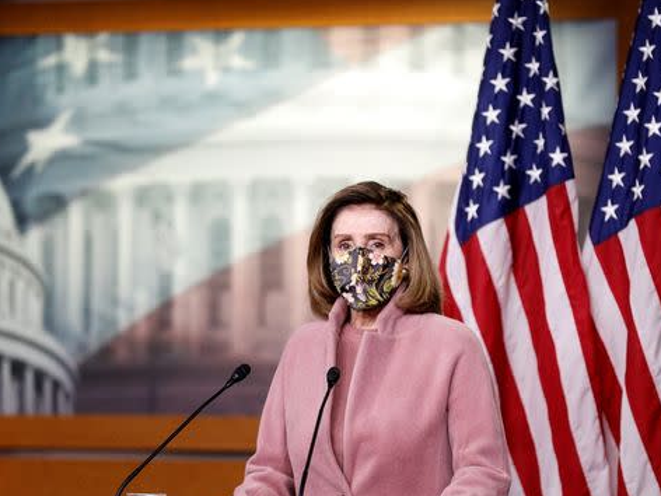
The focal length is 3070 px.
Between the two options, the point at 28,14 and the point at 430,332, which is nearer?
the point at 430,332

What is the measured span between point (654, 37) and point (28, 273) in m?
2.85

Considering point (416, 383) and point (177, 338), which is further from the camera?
point (177, 338)

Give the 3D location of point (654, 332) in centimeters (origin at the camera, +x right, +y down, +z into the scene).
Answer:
(94, 24, 884)

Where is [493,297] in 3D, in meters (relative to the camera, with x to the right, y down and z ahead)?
(0.49, 0.15, 9.11)

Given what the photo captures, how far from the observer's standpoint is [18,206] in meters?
11.0

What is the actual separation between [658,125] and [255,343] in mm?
2217

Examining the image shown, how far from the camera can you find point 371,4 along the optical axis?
35.0 ft

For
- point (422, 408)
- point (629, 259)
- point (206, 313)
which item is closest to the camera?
point (422, 408)

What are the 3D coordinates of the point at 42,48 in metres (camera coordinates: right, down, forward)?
(-1.04, -0.72, 11.08)

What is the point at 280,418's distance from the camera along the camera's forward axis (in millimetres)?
7009

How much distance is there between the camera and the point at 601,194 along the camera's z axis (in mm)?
9161

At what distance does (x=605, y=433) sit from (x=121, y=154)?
2.58 m

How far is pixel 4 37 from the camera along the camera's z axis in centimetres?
1110

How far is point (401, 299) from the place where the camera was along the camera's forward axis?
22.8 ft

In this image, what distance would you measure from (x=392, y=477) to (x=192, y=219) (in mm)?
4376

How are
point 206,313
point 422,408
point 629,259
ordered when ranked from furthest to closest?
point 206,313 > point 629,259 > point 422,408

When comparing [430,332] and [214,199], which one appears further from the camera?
[214,199]

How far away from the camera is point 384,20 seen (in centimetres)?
1067

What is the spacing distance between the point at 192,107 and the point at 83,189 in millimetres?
499

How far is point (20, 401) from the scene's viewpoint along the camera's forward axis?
10.9 meters

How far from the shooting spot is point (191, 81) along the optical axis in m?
10.9

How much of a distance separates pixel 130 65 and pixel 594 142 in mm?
1781
